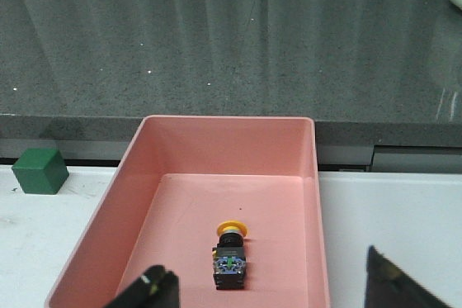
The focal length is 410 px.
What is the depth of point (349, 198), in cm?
58.8
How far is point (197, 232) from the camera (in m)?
0.537
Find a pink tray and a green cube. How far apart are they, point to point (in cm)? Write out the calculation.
Pink tray: pixel (191, 173), depth ≈ 63.0 cm
Green cube: pixel (41, 172), depth ≈ 57.7 cm
Offset in the image plane ≈ 20.2 cm
Depth offset = 63.0 − 57.7 = 5.3 cm
Distance = √(offset in the image plane² + depth offset²) = √(20.2² + 5.3²) = 20.9 cm
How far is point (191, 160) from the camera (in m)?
0.614
